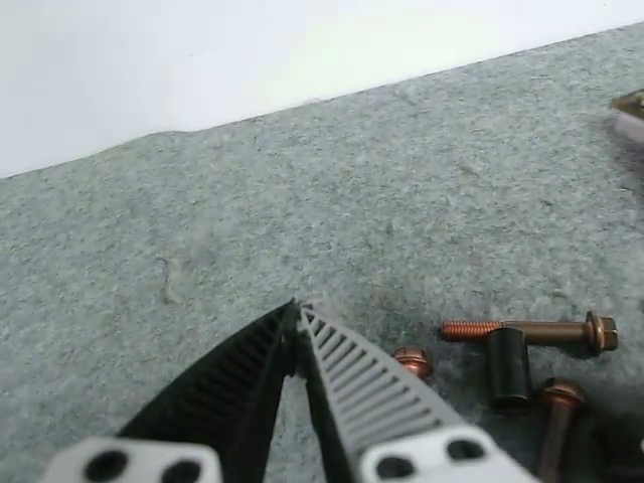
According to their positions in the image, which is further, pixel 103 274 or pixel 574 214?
pixel 103 274

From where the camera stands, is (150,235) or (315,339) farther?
(150,235)

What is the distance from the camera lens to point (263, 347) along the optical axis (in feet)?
0.351

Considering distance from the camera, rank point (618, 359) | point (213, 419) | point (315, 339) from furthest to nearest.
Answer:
point (618, 359), point (315, 339), point (213, 419)

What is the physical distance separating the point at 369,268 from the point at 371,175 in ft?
0.302

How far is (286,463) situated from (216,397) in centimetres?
11.8

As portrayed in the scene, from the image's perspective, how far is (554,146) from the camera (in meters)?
0.315

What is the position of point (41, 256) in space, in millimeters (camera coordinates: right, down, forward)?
(-201, 10, 328)

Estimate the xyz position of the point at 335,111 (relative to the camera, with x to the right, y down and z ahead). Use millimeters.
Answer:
(13, -118, 410)

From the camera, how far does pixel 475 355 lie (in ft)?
0.691

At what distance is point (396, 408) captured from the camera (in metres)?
0.087

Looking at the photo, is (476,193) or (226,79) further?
(226,79)

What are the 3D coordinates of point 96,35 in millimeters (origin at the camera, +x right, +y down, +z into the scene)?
(-182, -167, 370)

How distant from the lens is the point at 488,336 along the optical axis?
207 millimetres

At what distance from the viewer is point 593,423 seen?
17.9 cm

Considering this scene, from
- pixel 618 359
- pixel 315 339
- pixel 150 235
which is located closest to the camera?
pixel 315 339

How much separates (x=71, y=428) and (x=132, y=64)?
0.297 metres

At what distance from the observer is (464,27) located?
0.409 meters

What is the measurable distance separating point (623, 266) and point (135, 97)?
391 mm

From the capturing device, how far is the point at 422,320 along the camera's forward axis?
0.753 feet

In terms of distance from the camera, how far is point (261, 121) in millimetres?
421

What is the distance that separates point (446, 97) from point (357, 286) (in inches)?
8.70

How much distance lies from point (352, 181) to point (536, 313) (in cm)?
15.5
